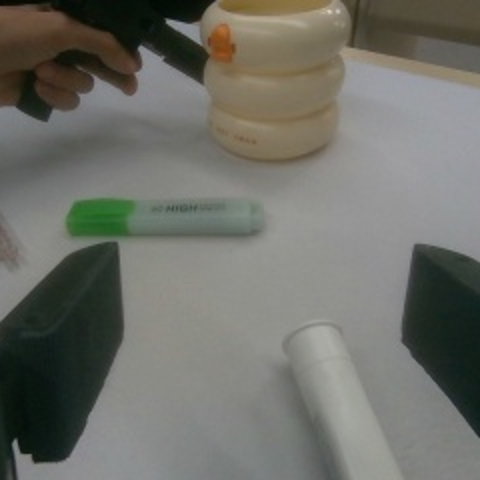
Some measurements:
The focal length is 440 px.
Rotate this image 180 degrees: would the green cap at (x=99, y=215) then appear higher than the small white plastic tube at (x=357, y=455)?
A. yes B. no
B

Cutting the print down the middle and keeping only the right piece, would you still have most of the green cap at (x=99, y=215)?
A. yes B. no
B

If something were placed exactly halfway between the green cap at (x=99, y=215) and the small white plastic tube at (x=357, y=455), would it appear to the right of the green cap at (x=99, y=215)?
A. yes B. no
A

If a torch held at the camera lights two identical objects, which ends up lit more weakly, the green cap at (x=99, y=215) or the small white plastic tube at (x=357, y=455)?
A. the small white plastic tube B. the green cap
B

If the small white plastic tube at (x=357, y=455) were perfectly sharp in this shot, would any blur on the green cap at (x=99, y=215) come from it being in front of the focus or behind the focus?
A. behind the focus B. in front of the focus
A

